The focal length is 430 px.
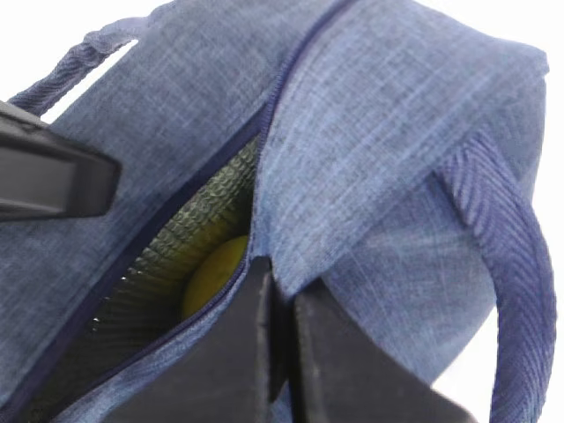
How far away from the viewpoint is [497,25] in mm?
364

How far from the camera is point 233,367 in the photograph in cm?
6.9

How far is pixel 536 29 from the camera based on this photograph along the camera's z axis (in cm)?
35.1

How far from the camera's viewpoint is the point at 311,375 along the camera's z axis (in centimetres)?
6.7

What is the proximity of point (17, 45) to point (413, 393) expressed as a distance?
2.137ft

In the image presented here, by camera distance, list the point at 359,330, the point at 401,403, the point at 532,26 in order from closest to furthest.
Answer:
the point at 401,403 < the point at 359,330 < the point at 532,26

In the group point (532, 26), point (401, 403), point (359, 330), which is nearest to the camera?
point (401, 403)

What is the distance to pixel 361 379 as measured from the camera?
0.215 feet

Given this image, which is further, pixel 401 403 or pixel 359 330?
pixel 359 330

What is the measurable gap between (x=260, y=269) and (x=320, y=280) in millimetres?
15

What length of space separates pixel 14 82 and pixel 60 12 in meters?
0.115

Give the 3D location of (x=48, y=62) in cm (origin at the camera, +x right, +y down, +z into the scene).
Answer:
(-28.1, -15.9, 52.1)

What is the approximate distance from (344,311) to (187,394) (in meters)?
0.038

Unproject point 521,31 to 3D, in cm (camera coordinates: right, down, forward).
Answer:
(19.3, -13.4, 35.5)

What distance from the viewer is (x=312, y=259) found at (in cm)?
10.4

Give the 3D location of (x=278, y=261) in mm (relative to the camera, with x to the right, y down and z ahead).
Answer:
(-1, 16, 108)

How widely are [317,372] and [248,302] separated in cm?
2.7

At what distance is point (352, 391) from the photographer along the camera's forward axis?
0.062 meters

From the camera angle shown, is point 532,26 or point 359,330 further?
point 532,26

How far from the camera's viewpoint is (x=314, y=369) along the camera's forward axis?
0.069 meters

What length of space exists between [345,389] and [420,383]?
1.2 cm

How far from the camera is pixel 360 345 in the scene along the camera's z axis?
76mm
